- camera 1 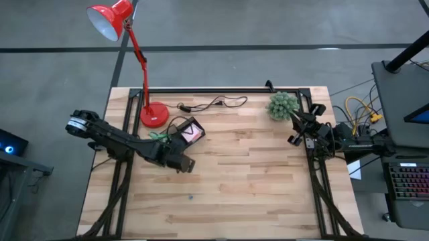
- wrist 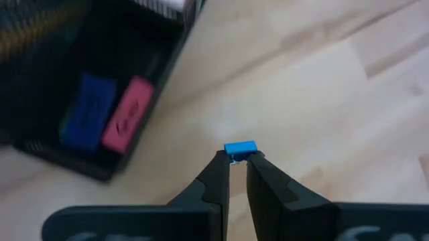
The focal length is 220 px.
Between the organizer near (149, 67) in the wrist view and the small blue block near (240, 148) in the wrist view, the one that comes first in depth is the small blue block.
